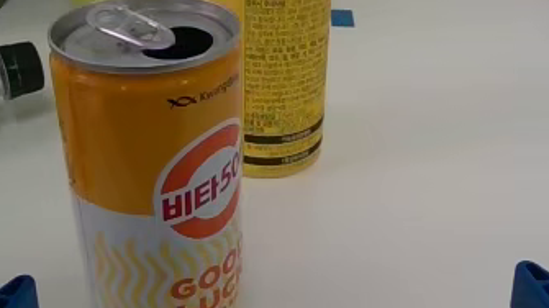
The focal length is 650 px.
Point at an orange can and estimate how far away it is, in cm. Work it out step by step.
Position in the image: (156, 200)
Opposite edges: (74, 202), (238, 202)
Span in pixels = 238 - 74 = 164 px
Actual span ~ 4.7 cm
Depth = focal length * actual span / span in pixels = 650 * 4.7 / 164 = 18.6 cm
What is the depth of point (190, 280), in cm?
19.2
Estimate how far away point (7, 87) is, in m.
0.363
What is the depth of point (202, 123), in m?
0.168
